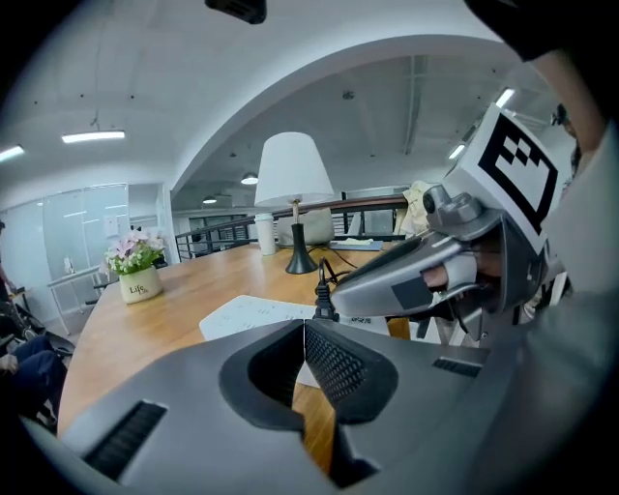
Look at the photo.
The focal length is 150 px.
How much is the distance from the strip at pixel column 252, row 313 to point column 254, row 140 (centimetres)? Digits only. 409.4
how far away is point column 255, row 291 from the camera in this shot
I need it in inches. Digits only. 11.9
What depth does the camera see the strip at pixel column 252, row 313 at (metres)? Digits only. 0.177
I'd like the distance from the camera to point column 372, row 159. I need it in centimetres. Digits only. 438.5
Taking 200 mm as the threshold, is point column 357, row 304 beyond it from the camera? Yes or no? no
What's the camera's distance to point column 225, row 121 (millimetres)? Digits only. 1210
